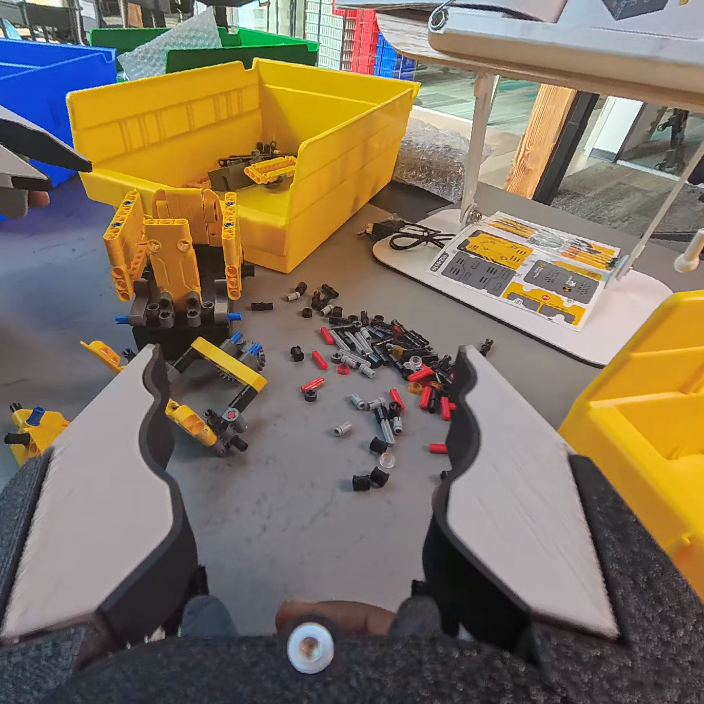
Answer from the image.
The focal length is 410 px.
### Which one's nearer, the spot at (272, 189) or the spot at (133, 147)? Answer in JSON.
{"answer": "spot at (133, 147)"}

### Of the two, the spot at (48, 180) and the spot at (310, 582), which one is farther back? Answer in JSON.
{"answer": "spot at (48, 180)"}

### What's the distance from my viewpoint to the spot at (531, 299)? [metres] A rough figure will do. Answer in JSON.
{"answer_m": 0.35}

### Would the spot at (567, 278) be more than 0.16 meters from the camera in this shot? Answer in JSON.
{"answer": true}

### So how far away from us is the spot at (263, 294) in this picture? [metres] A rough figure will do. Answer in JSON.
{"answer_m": 0.32}

